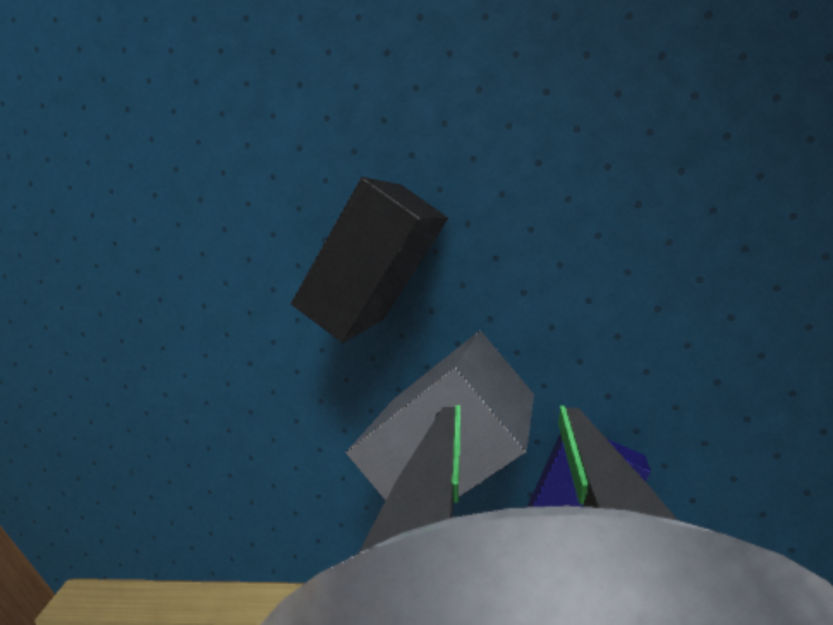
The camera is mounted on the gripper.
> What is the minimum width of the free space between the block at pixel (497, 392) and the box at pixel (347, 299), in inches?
1.8
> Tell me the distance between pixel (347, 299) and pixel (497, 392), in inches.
3.8
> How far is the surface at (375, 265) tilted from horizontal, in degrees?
1
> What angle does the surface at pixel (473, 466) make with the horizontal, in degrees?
0
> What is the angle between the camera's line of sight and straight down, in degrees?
22
